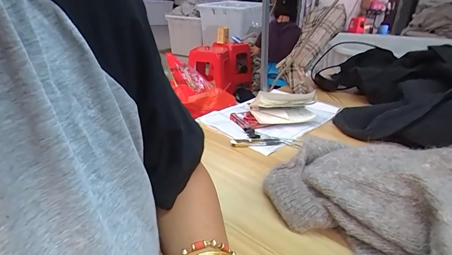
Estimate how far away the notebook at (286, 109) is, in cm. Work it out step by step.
Edge pixels: (250, 103), (315, 102)
Physical size: about 14.3 cm
Size in the image = sqrt((315 - 250)^2 + (103 - 102)^2) = 65 px
Focal length: about 280 px
Distance = focal length * physical size / size in the image = 280 * 14.3 / 65 = 61.6 cm
